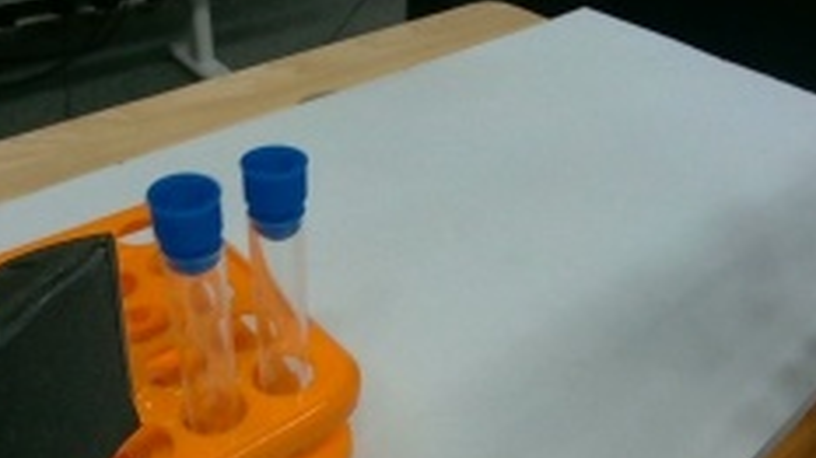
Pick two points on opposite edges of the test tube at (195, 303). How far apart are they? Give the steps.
Physical size ≈ 1.3 cm
Endpoints: (175, 306), (230, 300)
Size in the image = √((230 − 175)² + (306 − 300)²) = 55 px
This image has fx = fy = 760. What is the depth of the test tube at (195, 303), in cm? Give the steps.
Distance from the camera = focal length × physical size ÷ size in the image = 760 × 1.3 ÷ 55 = 18.0 cm
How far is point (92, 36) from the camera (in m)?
2.020
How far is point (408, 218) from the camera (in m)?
0.372
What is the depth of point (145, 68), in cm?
189.8
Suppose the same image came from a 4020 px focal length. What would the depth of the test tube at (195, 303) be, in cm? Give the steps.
Distance from the camera = focal length × physical size ÷ size in the image = 4020 × 1.3 ÷ 55 = 95.0 cm
